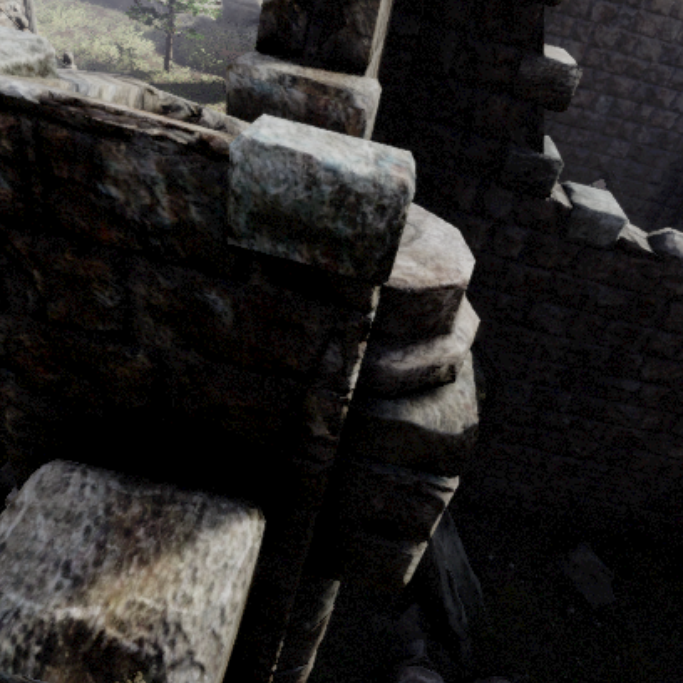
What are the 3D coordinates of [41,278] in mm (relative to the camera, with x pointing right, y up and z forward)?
(-909, 190, 1643)

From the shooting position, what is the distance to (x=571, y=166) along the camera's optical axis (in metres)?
15.1

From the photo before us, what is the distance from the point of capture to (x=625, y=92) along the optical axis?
45.3 feet

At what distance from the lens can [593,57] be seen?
1344 cm

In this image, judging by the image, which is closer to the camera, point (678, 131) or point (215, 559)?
point (215, 559)

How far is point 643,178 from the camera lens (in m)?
15.0

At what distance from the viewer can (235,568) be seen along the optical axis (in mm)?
1648

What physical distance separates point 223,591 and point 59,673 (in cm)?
44

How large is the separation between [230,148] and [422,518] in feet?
5.57

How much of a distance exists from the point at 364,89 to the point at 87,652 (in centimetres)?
274

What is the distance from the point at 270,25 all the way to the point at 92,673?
307 centimetres

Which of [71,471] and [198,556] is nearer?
[198,556]

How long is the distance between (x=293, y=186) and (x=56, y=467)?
124cm

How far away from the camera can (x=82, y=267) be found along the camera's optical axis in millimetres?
1597

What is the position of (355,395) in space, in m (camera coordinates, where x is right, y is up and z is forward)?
(0.05, -0.20, 1.98)

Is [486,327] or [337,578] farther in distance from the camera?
[486,327]

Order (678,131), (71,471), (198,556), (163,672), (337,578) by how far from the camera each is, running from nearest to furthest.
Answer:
1. (163,672)
2. (198,556)
3. (71,471)
4. (337,578)
5. (678,131)

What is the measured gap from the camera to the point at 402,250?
6.52 ft

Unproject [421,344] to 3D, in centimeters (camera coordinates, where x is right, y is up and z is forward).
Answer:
(30, -1, 197)

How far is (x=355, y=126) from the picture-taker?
2.77 metres

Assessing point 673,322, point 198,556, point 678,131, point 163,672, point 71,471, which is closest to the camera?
point 163,672

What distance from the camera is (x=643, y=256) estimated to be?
677 cm

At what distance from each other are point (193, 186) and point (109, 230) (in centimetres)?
30
